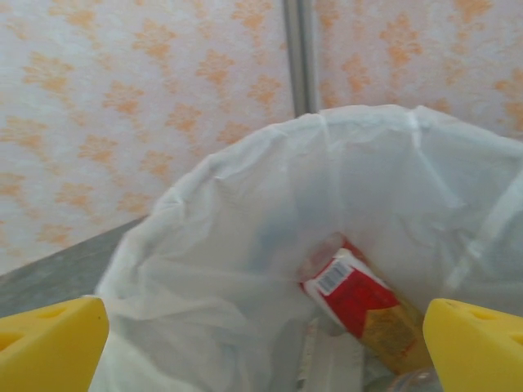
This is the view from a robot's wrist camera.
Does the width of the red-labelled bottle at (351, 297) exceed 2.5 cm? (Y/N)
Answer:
Y
